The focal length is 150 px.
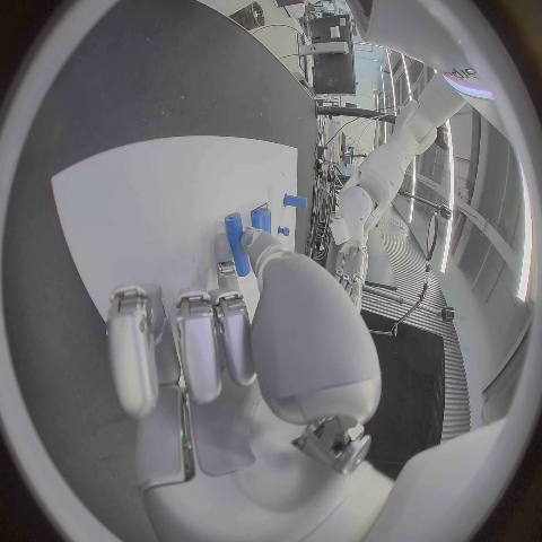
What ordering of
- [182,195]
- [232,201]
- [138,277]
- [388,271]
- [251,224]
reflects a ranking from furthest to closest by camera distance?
[388,271]
[251,224]
[232,201]
[182,195]
[138,277]

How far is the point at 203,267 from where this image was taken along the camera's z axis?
135 millimetres

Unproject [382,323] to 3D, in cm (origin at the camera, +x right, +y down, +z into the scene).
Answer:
(88.6, 32.6, 93.9)

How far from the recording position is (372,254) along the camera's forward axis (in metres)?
0.735

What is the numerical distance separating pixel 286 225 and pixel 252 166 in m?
0.151

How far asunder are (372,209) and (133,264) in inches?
17.18

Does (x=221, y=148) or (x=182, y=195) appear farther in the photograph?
(x=221, y=148)

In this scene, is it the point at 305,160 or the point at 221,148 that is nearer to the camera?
the point at 221,148

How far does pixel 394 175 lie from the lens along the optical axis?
0.273 meters

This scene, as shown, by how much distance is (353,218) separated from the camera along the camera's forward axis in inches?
12.67

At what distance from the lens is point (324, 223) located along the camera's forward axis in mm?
724

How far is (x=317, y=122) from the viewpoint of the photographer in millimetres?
470

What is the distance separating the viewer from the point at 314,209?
1.990ft

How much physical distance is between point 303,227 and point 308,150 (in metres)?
0.207

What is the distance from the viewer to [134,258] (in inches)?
3.07

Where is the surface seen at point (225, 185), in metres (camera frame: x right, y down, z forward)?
(-0.041, -0.068, 0.141)

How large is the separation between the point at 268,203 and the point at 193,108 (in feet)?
0.495
